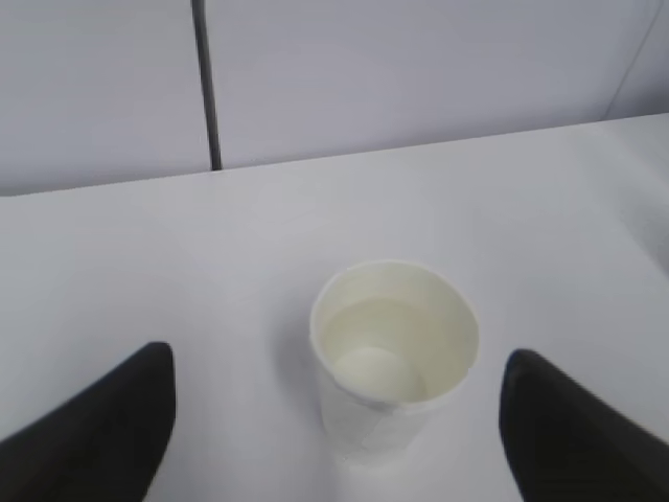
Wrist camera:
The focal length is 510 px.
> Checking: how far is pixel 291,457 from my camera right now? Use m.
around 0.262 m
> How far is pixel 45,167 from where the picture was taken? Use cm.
around 38.7 cm
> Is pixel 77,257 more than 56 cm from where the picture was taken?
no
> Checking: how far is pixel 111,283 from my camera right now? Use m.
around 0.328 m
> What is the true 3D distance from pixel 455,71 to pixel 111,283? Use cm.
around 31.0 cm
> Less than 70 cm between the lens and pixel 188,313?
yes
